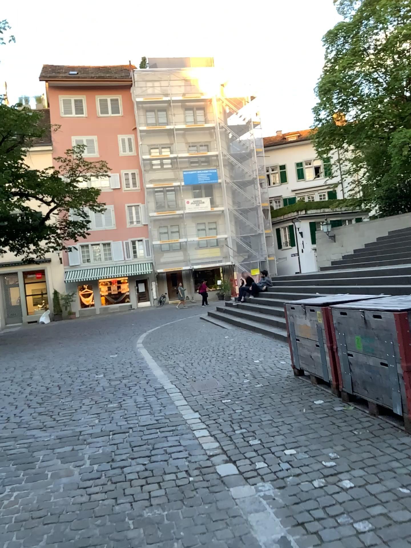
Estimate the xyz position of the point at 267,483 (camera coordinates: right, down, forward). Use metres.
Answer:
(0.41, 1.39, 2.95)

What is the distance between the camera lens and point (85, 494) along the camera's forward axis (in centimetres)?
304

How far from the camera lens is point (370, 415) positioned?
154 inches

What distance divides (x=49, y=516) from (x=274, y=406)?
2.37 m

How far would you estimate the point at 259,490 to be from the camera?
2887mm

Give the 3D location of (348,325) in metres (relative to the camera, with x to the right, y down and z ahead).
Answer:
(1.35, 0.54, 4.27)

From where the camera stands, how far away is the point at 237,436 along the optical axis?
3.82 m

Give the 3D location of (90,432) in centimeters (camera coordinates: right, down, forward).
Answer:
(-106, 152, 424)

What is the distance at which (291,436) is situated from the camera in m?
3.69

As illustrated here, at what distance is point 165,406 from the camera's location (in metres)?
4.83

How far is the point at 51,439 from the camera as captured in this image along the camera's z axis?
417cm

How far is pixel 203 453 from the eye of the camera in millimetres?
3535

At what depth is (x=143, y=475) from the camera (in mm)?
3246

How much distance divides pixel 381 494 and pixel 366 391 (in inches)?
59.0
